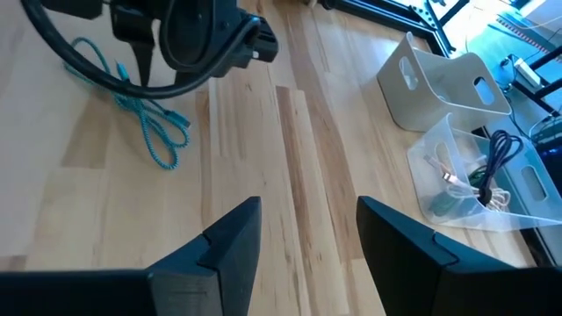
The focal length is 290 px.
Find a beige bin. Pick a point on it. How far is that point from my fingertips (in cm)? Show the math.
Where the fingertips would meet: pixel (314, 206), depth ≈ 10.9 cm
Beige bin: pixel (418, 82), depth ≈ 40.8 cm
Forward = object depth - fingertip depth = 40.8 - 10.9 = 29.9 cm
Right of the fingertips ≈ 17.9 cm
Down from the fingertips ≈ -12.6 cm
Total distance = √(forward² + right² + down²) = √(29.9² + 17.9² + (-12.6)²) = 37.1 cm
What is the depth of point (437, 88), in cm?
54.7
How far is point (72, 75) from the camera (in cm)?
27.4
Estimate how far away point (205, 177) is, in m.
0.28
